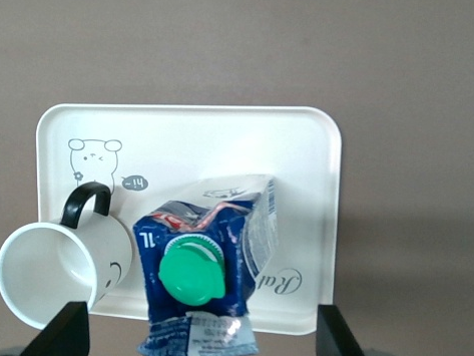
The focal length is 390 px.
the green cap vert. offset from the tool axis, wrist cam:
Up: 0.014 metres
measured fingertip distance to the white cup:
0.280 metres
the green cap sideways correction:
Left: 0.007 metres
